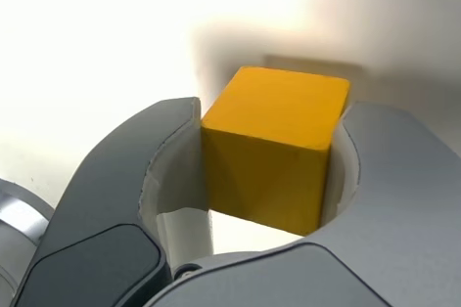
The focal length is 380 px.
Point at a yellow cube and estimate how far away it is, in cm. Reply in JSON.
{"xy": [274, 148], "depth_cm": 10.2}
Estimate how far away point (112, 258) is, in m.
0.07
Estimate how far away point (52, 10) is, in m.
0.19
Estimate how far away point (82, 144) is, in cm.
25.2
